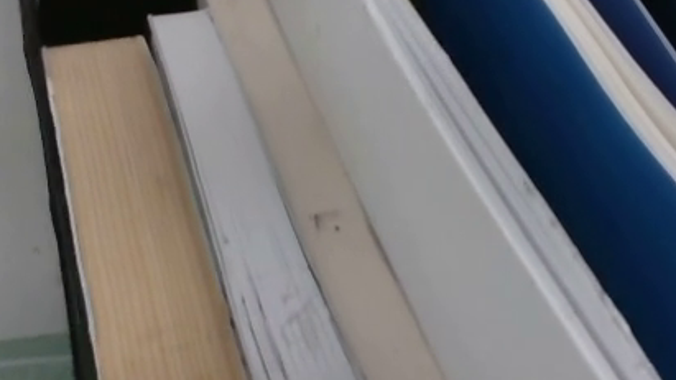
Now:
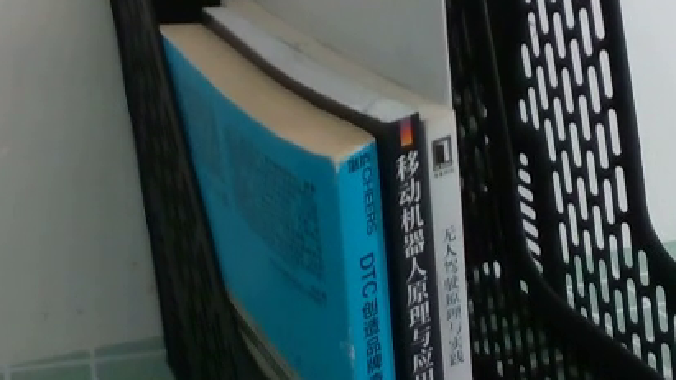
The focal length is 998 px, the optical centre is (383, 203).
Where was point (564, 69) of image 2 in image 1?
out of view
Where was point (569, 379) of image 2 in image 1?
out of view
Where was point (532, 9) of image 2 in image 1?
out of view
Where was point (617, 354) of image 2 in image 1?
out of view
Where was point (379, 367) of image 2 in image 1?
out of view
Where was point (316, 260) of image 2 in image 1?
out of view
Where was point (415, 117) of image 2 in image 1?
out of view
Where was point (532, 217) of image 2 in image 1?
hidden
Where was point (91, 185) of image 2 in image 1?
out of view
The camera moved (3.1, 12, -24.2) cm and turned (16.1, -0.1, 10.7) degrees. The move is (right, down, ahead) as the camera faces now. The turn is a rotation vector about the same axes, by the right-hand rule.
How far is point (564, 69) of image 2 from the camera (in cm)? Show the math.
Match in image 1: out of view, so can't triangulate
Depth ~ 61.5 cm
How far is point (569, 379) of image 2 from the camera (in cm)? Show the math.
Match in image 1: out of view, so can't triangulate
Depth ~ 54.3 cm
